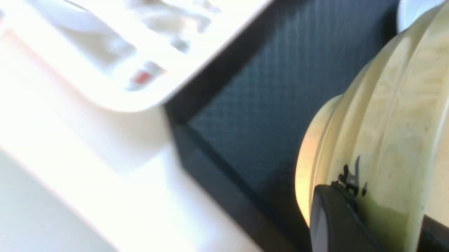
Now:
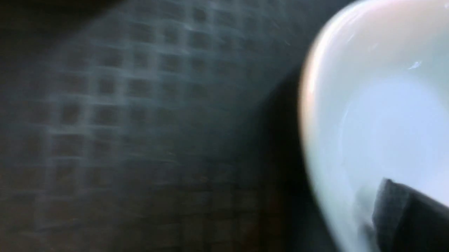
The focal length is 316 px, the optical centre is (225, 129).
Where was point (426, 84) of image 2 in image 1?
out of view
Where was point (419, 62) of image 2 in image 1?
out of view
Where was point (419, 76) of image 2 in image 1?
out of view
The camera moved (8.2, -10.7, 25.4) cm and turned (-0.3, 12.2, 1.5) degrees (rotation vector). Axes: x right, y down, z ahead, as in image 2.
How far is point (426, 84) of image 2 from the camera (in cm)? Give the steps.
Same point in image 1: out of view, so can't triangulate
Estimated depth ~ 14.1 cm
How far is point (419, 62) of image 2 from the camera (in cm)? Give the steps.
Same point in image 1: out of view, so can't triangulate
Estimated depth ~ 13.9 cm
